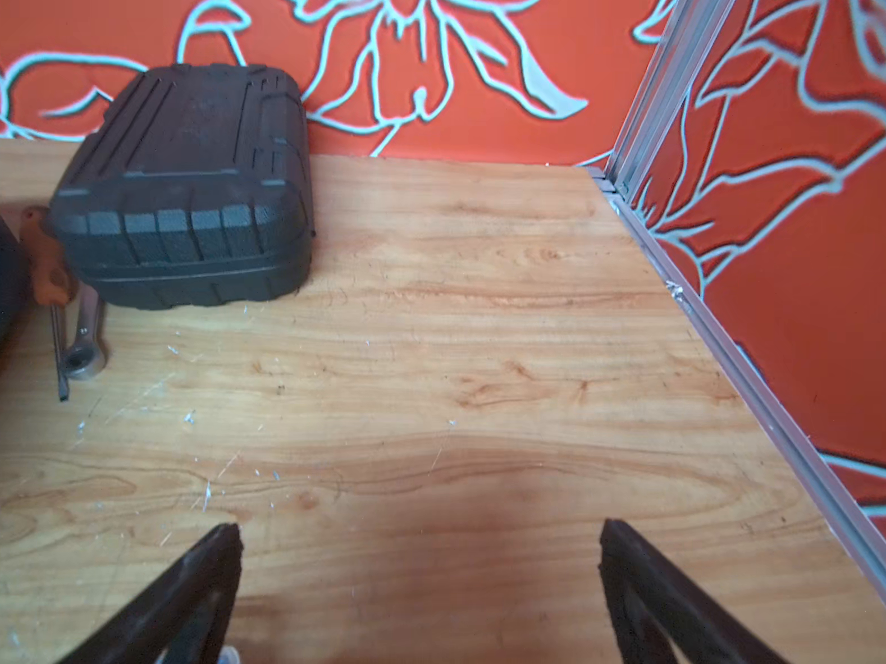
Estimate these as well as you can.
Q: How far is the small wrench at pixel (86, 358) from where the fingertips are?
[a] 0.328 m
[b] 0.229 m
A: b
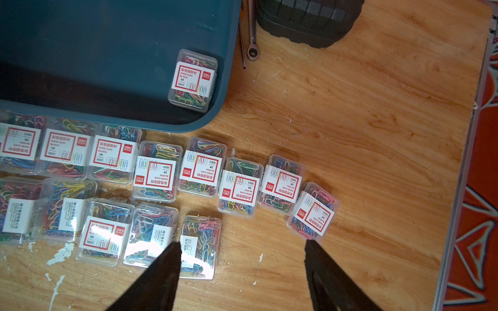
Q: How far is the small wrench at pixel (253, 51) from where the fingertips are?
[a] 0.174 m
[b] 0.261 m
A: b
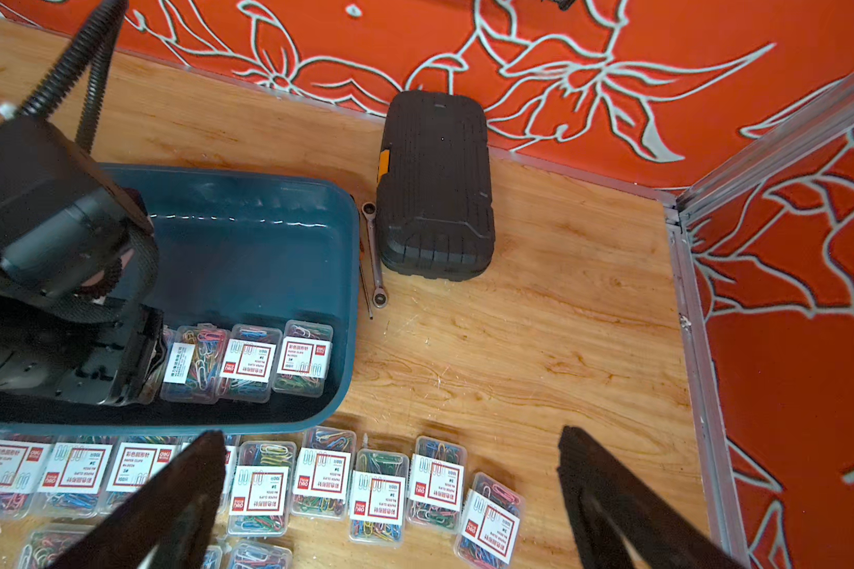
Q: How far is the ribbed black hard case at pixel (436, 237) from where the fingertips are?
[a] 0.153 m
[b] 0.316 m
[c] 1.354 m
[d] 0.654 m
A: b
